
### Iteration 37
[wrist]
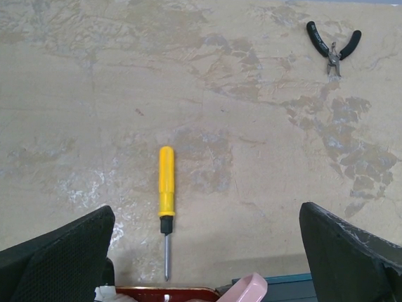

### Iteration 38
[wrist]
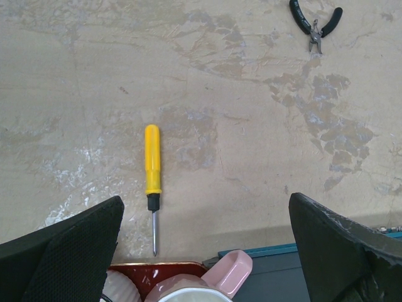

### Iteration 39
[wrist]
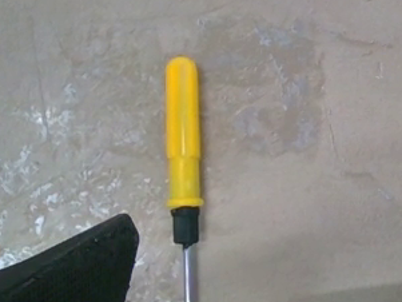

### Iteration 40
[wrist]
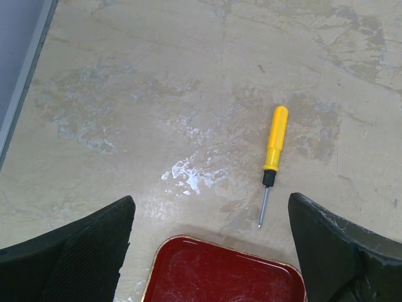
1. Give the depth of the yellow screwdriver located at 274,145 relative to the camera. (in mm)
about 313 millimeters
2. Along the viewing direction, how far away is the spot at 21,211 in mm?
about 327 millimeters
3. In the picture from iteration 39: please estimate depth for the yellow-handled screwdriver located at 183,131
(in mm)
about 313 millimeters
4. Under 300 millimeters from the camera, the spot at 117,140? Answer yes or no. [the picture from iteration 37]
no
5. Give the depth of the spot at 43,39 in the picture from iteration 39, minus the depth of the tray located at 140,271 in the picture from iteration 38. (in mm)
52 millimeters
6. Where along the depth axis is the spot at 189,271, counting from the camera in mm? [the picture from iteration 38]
about 288 millimeters
